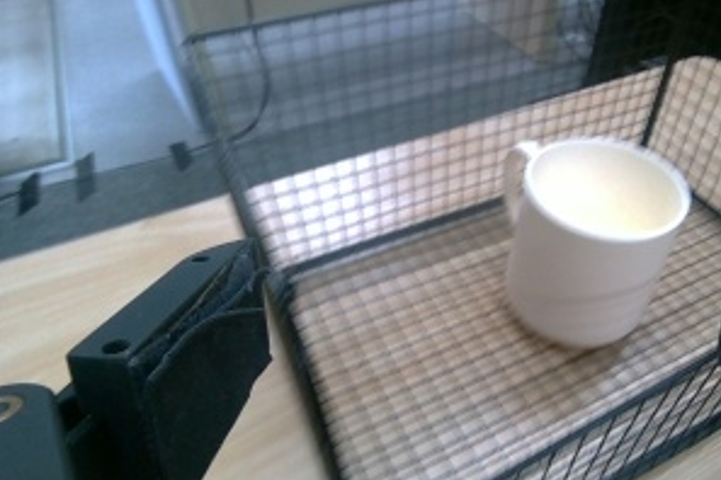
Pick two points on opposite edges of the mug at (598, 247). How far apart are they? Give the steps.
Real size ≈ 11.8 cm
Opposite edges: (598, 136), (598, 347)
Size in pixels = 347 − 136 = 211 px
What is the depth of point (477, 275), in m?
0.35
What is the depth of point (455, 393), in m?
0.29
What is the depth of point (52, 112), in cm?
164.8
